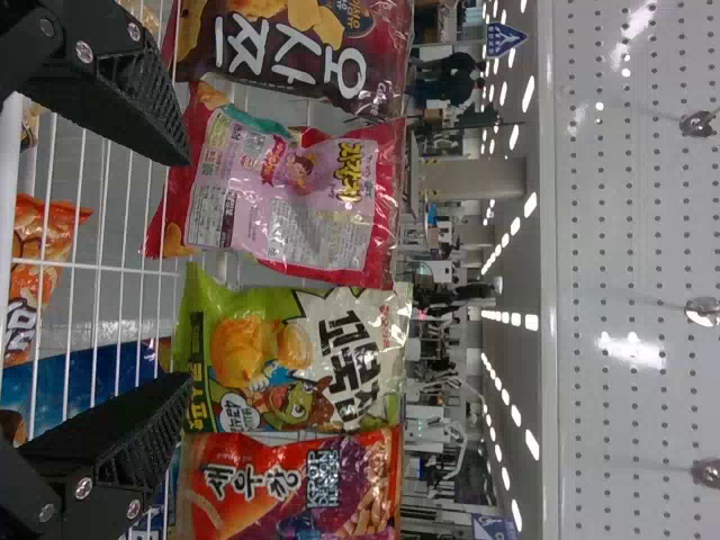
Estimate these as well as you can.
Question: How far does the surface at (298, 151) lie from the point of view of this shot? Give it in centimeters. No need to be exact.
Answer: 44cm or so.

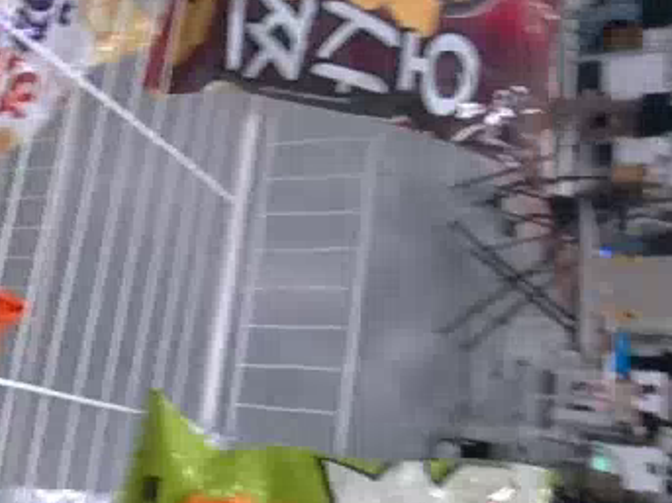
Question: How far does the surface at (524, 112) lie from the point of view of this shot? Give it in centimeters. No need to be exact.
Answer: 47cm or so.

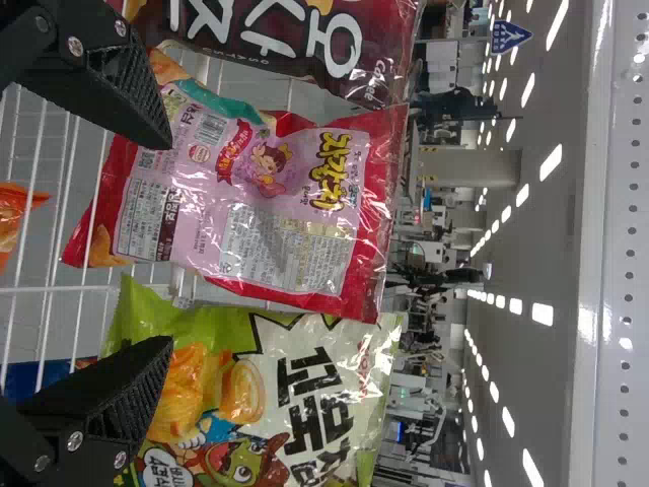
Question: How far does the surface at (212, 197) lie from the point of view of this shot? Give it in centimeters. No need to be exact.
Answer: 29cm or so.

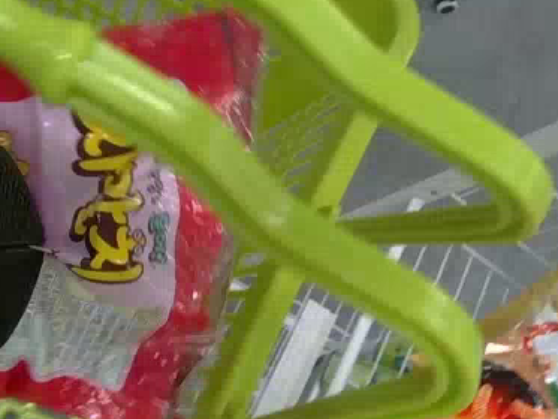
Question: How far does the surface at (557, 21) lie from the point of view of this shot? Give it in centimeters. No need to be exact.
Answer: 168cm or so.

